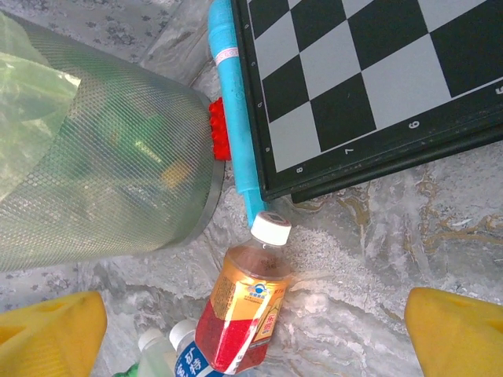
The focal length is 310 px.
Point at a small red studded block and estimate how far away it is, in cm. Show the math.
Location: (218, 129)
Edges: (215, 100), (223, 160)
Size in the image = √((223 - 215)² + (160 - 100)²) = 61 px
Physical size ≈ 6.6 cm
Distance from the camera = focal length · physical size / size in the image = 310 · 6.6 / 61 = 33.5 cm
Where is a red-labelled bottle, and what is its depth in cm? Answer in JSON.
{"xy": [240, 310], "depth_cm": 23.6}
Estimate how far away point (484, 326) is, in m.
0.067
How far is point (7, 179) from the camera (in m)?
0.202
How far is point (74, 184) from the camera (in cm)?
23.7
